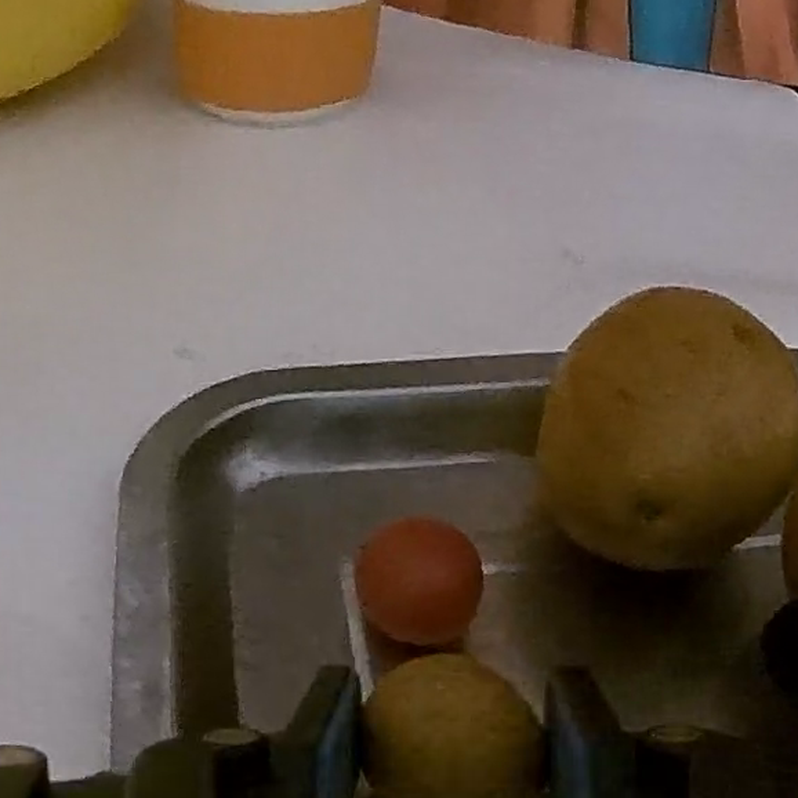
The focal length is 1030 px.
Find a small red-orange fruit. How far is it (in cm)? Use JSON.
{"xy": [419, 581], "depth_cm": 18.3}
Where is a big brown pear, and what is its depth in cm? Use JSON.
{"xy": [673, 445], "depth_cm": 18.2}
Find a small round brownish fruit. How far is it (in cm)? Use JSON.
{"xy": [453, 762], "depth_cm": 14.0}
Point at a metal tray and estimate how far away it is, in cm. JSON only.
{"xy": [224, 479], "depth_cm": 21.4}
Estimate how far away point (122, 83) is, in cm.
38.0
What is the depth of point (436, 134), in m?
0.37
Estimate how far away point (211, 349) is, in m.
0.26
